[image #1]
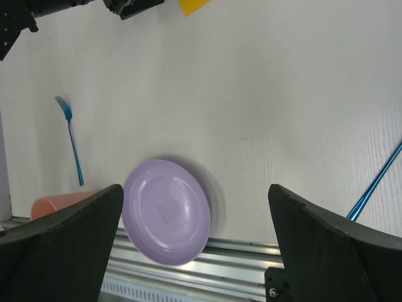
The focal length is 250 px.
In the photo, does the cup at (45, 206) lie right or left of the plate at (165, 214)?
left
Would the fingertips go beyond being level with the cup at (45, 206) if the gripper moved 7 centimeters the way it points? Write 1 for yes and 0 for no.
0
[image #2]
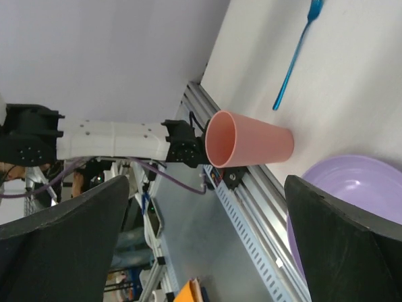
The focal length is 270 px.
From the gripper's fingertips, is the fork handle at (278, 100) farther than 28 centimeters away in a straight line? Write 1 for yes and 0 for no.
1
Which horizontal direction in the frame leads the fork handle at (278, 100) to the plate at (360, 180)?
right
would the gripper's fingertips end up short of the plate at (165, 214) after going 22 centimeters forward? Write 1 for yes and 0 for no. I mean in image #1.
0
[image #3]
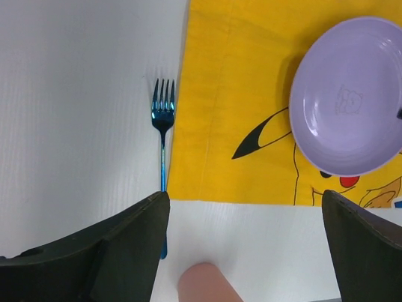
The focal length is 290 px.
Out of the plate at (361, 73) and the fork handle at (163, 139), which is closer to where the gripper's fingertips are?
fork handle
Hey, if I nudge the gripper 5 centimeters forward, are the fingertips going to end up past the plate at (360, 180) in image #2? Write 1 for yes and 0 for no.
0
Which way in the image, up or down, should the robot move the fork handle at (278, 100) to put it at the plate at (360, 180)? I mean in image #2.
down
